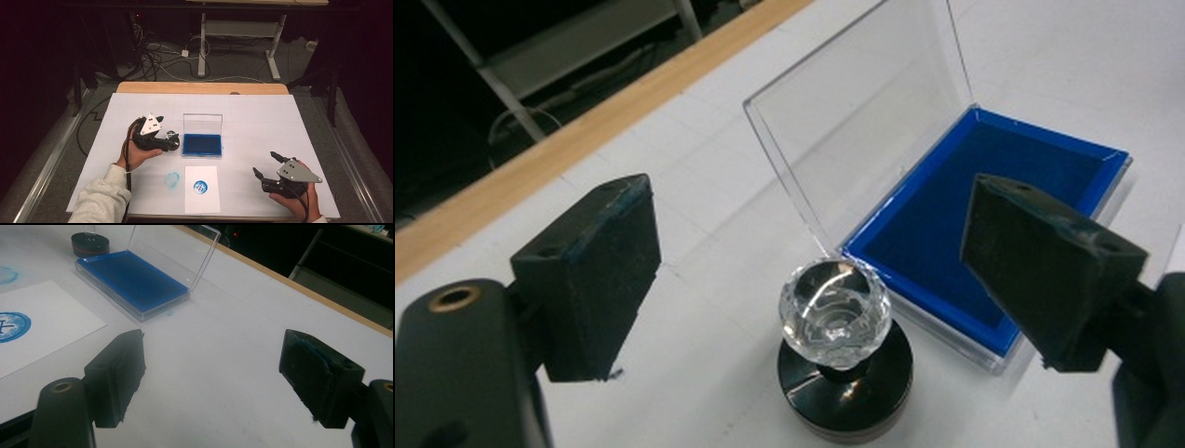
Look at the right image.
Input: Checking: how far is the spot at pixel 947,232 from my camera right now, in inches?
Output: Roughly 7.7 inches from the viewpoint.
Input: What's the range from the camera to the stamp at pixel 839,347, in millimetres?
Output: It's about 121 millimetres away.
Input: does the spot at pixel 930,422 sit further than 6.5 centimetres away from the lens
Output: Yes.
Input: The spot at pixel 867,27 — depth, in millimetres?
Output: I'd estimate 188 millimetres.
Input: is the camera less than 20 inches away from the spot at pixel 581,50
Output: No.
